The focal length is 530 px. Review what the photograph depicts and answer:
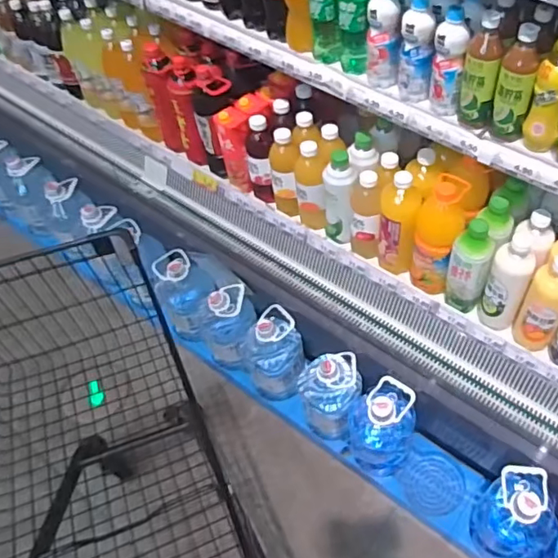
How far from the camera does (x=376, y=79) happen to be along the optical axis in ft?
3.46

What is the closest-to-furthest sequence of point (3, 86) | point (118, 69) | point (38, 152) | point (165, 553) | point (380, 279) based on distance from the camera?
point (165, 553) → point (380, 279) → point (118, 69) → point (38, 152) → point (3, 86)

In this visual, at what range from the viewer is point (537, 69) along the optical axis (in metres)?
0.82

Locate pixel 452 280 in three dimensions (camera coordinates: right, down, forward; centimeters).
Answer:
(38.8, 0.3, 112.7)

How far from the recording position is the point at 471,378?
1.19 metres

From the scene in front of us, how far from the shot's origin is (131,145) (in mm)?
1725

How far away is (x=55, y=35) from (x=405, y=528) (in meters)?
1.66

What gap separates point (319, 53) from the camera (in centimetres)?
113.1

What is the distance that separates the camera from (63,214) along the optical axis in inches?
69.31

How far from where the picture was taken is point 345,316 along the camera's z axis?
53.23 inches

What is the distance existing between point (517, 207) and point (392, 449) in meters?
0.67

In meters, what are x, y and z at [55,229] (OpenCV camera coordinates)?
(-0.679, -0.160, 1.881)

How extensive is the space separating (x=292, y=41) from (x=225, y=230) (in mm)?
592

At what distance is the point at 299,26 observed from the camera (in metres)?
1.11

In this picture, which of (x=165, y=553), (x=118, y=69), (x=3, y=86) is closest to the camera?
(x=165, y=553)

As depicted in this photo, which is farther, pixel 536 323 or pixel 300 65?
pixel 300 65

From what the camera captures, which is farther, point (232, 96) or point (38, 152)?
point (38, 152)

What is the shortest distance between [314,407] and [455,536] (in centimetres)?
45.8

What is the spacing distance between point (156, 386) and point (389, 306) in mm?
556

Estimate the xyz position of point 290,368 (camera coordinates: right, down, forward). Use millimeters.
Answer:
(45, 236, 1437)

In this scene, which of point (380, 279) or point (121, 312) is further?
point (380, 279)

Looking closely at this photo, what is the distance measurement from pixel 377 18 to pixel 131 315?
75.7 cm

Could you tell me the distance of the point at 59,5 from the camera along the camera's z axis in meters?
1.66
